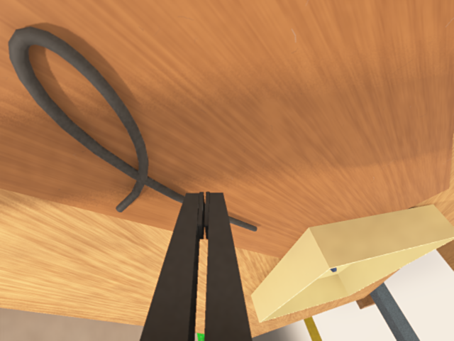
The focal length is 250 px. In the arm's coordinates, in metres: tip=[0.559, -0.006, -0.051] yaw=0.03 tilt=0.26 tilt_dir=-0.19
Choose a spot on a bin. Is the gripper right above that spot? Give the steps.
Bin: at (347, 249)
Where the gripper would land: (194, 156)
Error right in the picture ≈ 0.159 m
Error up in the picture ≈ -0.174 m
Picture right, in the arm's axes = (cos(yaw), sin(yaw)) = (cos(0.03), sin(0.03)) = (1.000, 0.030)
Picture up, in the arm's axes = (-sin(yaw), cos(yaw)) = (-0.030, 1.000)
Move = error right × picture right + error up × picture up = 0.159 × (1.000, 0.030) + (-0.174) × (-0.030, 1.000) = (0.164, -0.169) m
Goal = tip + move = (0.559, -0.006) + (0.164, -0.169) = (0.723, -0.175) m
Length of the move = √(0.164² + (-0.169)²) = 0.235 m
Lined up (within 0.02 m)? 0.235 ≥ 0.02, so no
